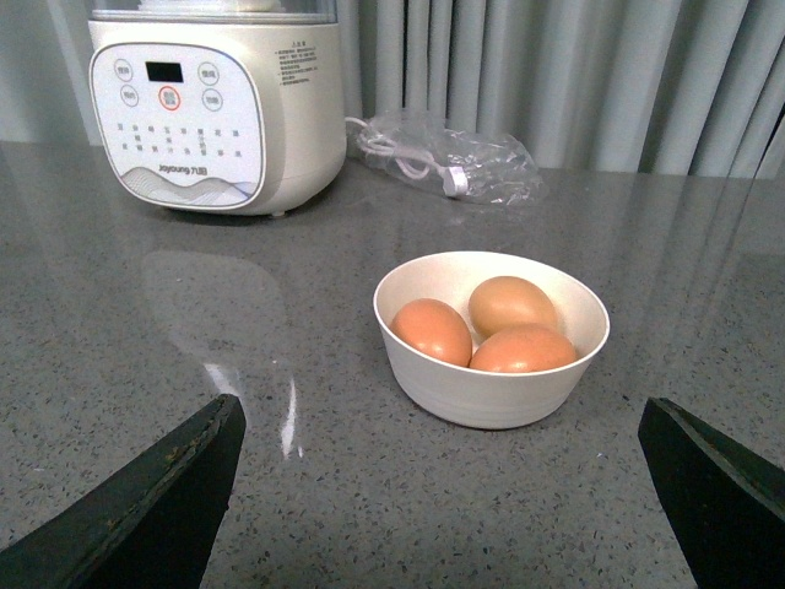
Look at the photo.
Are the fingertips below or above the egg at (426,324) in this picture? In the picture, the fingertips are below the egg at (426,324).
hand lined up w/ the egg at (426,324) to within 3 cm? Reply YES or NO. NO
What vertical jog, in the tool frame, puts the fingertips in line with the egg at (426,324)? For the arm to point straight at the egg at (426,324), its up/down shift in the gripper's own frame is 6.4 cm down.
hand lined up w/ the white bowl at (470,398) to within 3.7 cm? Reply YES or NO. NO
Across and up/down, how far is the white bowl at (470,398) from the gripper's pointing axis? It's 2.6 cm to the right and 7.6 cm down in the gripper's frame.
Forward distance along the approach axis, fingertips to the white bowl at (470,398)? It's 9.0 cm.
